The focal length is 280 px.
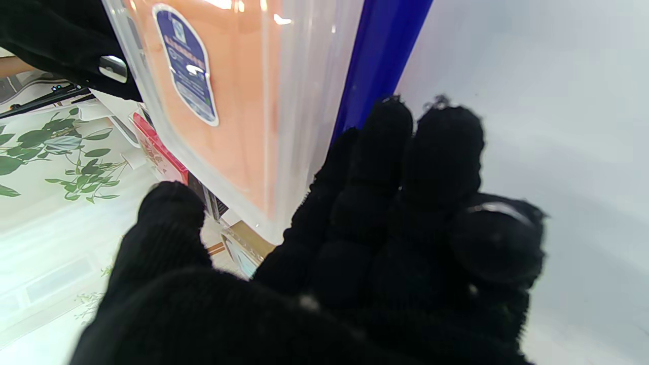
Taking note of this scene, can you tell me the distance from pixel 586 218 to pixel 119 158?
2.934ft

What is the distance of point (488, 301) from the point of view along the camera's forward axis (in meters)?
0.076

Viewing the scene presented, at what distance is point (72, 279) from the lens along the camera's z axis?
515 millimetres

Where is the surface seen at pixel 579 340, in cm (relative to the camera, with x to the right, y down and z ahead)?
(14.8, 9.4, 15.8)

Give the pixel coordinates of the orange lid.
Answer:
(186, 61)

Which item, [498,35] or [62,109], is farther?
[62,109]

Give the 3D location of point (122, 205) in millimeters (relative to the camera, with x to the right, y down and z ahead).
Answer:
(-479, 60, 649)

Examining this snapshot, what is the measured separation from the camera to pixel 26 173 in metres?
0.657

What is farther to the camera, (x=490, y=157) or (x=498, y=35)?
(x=490, y=157)

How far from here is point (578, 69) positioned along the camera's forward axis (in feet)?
0.324

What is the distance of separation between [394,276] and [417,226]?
0.056 ft

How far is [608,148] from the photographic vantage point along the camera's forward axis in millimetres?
105

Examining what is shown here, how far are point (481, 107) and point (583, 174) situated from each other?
0.162 ft

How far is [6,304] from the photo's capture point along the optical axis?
47.5 centimetres

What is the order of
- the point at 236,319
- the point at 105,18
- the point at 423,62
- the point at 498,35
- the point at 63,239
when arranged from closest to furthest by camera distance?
the point at 236,319
the point at 498,35
the point at 423,62
the point at 105,18
the point at 63,239

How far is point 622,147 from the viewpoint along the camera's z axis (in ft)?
0.335

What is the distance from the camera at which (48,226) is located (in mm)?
588

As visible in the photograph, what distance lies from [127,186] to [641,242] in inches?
33.24
